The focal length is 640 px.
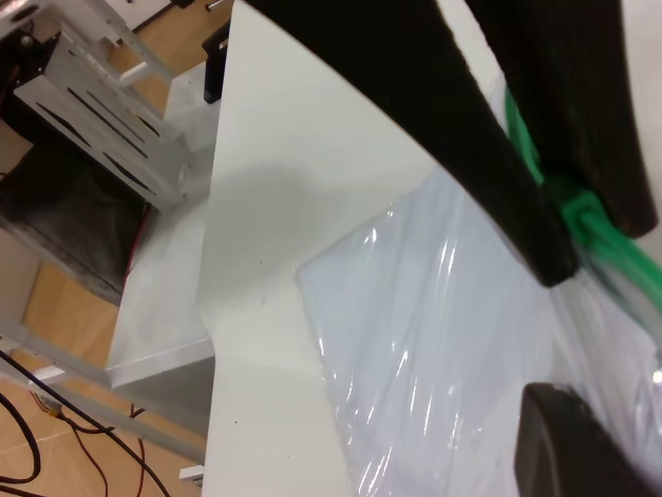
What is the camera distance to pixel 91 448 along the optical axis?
1.627 m

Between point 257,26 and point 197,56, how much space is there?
6.841ft

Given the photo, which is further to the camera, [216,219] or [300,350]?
[216,219]

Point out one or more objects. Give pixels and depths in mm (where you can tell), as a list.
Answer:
- zipper (583, 210)
- bag (435, 342): 299 mm

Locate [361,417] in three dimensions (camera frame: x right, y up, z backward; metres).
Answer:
(0.015, -0.082, -0.313)

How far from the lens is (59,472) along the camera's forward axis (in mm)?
1649

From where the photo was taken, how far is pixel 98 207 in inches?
44.59

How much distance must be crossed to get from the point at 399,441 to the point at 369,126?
0.750ft

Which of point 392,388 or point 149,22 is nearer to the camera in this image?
point 392,388

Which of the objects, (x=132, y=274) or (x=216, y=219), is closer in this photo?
(x=216, y=219)

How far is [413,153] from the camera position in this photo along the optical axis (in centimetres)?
40.3

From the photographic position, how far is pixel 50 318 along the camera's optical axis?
82.73 inches

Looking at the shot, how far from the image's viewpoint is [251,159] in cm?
50.6

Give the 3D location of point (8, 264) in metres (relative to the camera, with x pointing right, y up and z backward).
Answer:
(-1.108, -0.056, -2.219)

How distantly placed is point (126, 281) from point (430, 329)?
912mm

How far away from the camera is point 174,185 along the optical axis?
1120 millimetres

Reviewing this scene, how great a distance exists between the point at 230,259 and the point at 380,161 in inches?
5.03

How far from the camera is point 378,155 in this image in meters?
0.421
